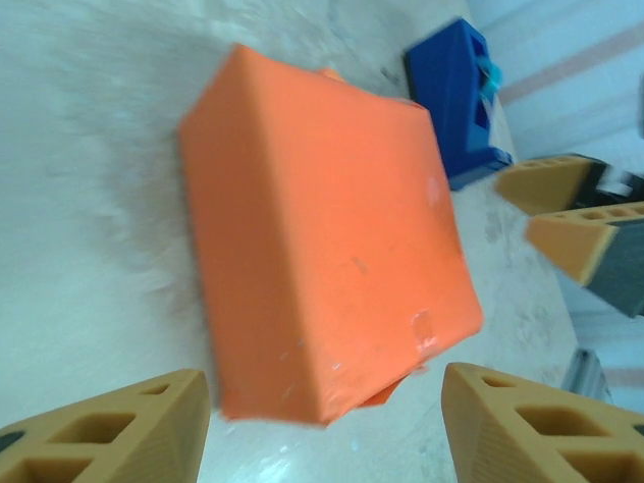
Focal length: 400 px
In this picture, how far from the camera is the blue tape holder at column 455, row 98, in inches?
14.7 in
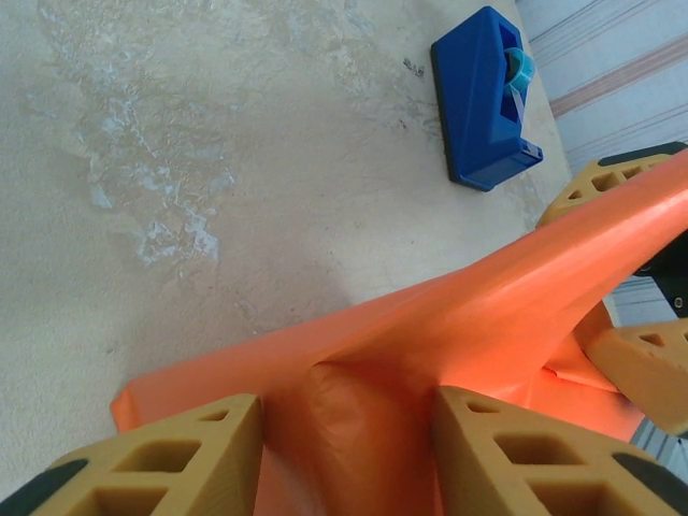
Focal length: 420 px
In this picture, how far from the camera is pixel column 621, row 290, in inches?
25.4 in
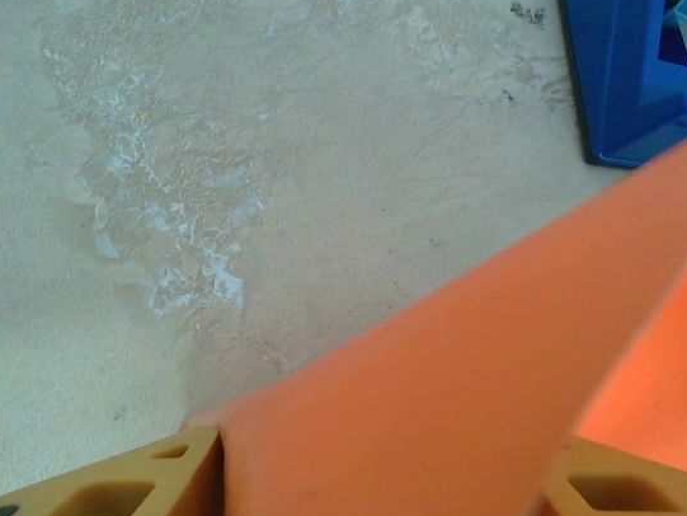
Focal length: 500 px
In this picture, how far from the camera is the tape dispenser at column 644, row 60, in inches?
11.5 in
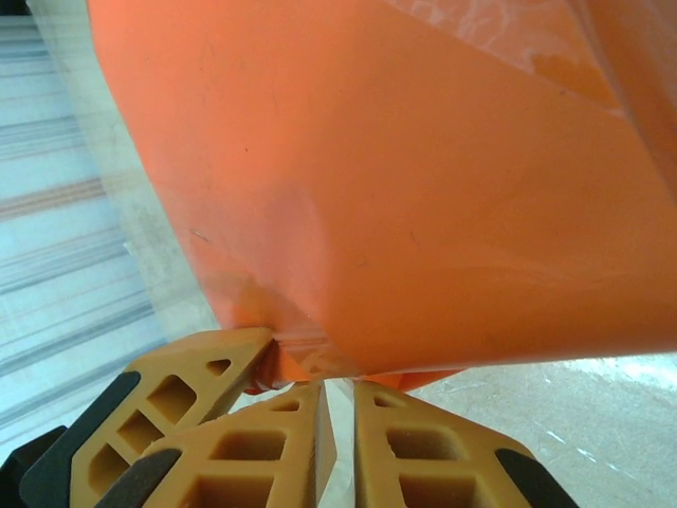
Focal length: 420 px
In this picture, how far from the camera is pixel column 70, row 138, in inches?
26.6 in
